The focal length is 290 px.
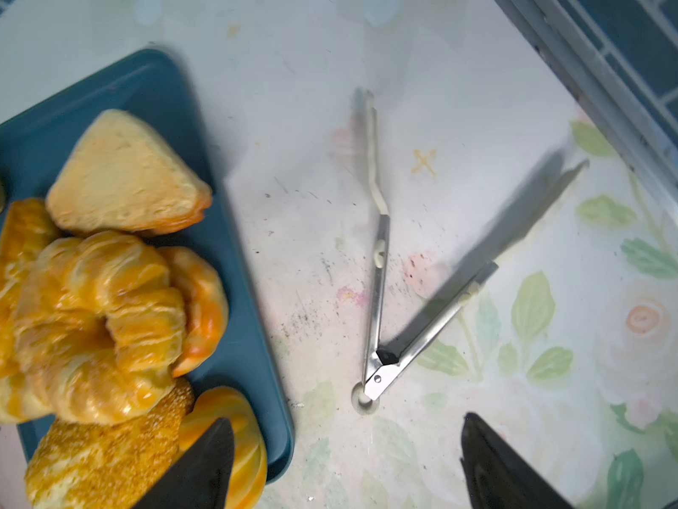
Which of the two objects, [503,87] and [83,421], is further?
[503,87]

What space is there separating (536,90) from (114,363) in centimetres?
37.6

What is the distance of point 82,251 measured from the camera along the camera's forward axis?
21.3 centimetres

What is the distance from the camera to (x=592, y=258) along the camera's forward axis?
22.4cm

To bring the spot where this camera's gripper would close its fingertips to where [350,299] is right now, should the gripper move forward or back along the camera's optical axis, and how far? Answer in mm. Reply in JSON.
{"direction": "forward", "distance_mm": 158}

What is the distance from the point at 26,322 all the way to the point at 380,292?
0.27m

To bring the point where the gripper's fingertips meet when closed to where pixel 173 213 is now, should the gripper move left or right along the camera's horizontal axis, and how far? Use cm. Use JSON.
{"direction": "left", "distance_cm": 12.2}

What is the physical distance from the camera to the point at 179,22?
0.28 metres

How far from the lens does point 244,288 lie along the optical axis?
258 mm

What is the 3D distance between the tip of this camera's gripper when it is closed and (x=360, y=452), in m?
0.19

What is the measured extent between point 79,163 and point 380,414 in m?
0.32

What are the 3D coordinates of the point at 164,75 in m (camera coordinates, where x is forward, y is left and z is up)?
(0.281, 0.166, 0.158)

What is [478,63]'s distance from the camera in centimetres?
24.3

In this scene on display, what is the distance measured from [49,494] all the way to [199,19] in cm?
39.5

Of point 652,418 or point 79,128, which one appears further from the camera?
point 79,128

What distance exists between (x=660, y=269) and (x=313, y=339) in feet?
0.92

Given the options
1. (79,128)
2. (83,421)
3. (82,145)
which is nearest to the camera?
(83,421)

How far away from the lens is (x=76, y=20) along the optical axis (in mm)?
301

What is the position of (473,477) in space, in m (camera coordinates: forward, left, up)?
(0.081, -0.039, -0.061)

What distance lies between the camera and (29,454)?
0.921 ft

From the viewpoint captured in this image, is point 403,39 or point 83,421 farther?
point 403,39

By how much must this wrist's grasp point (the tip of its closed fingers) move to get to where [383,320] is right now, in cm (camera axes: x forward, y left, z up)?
(15.4, -3.9, 0.0)

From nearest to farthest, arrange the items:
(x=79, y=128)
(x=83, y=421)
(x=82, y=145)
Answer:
(x=83, y=421), (x=82, y=145), (x=79, y=128)

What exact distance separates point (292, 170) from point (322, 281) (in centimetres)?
9.8

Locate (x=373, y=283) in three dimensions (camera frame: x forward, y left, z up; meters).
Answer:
(0.248, -0.030, -0.024)

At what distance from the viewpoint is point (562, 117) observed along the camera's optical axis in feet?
0.76

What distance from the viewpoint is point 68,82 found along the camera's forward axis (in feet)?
0.98
